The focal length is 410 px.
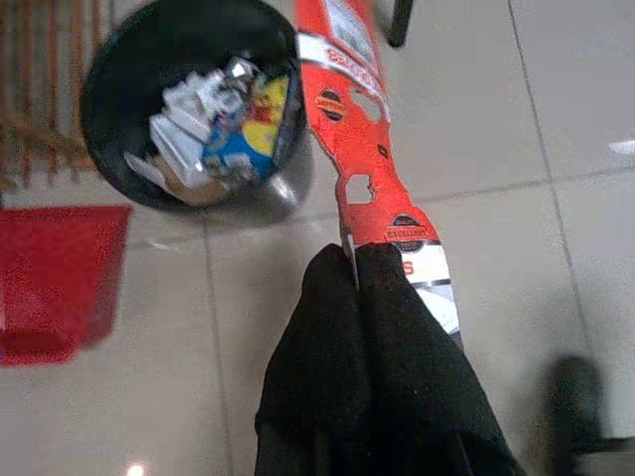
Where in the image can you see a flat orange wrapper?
(362,139)

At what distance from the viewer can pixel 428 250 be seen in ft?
0.353

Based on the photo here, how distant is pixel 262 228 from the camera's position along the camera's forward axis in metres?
0.653

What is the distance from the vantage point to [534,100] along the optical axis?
2.099ft

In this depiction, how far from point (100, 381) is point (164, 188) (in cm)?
36.8

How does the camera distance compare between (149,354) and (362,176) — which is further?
(149,354)

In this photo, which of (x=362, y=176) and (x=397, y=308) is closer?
(x=397, y=308)

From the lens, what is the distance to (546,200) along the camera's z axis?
0.622 m

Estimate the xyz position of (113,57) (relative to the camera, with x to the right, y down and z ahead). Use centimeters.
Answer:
(-23.8, -21.2, 46.3)

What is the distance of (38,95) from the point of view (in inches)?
26.97

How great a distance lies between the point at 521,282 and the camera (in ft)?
2.007

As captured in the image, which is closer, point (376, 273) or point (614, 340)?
point (376, 273)

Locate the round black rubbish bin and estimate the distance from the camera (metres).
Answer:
(120, 59), 0.473 metres

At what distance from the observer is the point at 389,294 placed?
0.076m

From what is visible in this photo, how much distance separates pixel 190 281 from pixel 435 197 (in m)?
0.414

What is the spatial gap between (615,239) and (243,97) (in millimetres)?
576

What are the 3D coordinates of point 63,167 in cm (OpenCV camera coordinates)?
(-44.2, -12.6, 69.2)

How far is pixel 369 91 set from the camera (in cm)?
15.9

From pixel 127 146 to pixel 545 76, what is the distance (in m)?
0.629
